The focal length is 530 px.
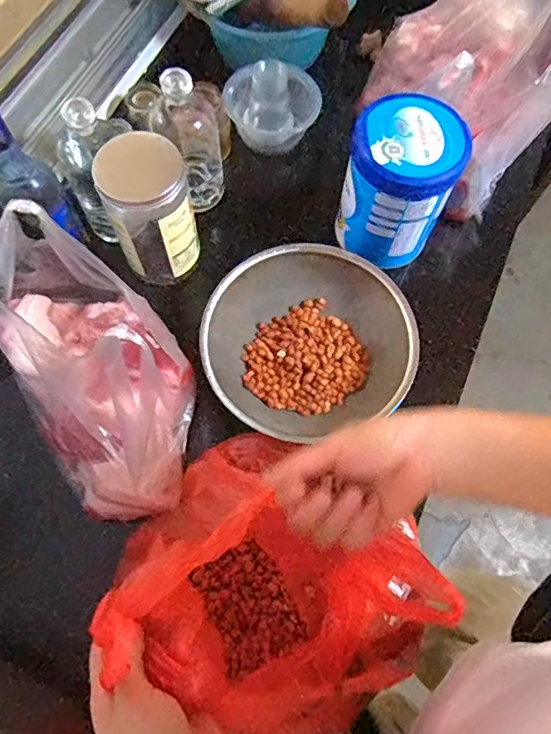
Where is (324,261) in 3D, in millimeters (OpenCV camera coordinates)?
(60, -129, 651)

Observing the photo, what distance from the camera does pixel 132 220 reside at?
1.894 ft

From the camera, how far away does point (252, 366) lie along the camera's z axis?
0.647 meters

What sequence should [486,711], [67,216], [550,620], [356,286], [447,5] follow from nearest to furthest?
[486,711] → [550,620] → [67,216] → [356,286] → [447,5]

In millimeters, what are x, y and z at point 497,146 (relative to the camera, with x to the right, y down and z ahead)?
(275, -274, 657)

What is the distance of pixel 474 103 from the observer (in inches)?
27.45

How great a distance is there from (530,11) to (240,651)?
0.806 metres

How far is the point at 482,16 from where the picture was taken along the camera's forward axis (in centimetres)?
68.5

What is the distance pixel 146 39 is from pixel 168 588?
737 mm

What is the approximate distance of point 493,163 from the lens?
26.30 inches

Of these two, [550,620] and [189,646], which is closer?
[189,646]

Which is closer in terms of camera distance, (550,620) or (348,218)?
(550,620)

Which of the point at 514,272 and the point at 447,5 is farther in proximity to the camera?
the point at 514,272

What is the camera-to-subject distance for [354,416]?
2.024 ft

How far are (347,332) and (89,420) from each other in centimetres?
32.2

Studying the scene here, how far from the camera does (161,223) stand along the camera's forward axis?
0.595 meters

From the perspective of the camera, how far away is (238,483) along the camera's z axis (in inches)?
18.61

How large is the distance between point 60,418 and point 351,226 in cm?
41.6

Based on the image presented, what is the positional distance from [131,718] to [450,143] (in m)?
0.592

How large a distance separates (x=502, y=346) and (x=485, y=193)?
37.22 inches

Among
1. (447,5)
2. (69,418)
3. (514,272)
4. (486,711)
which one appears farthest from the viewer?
(514,272)

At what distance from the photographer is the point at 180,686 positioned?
33.7cm

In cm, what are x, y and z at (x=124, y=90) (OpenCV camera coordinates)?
(-21.0, -38.4, 73.8)
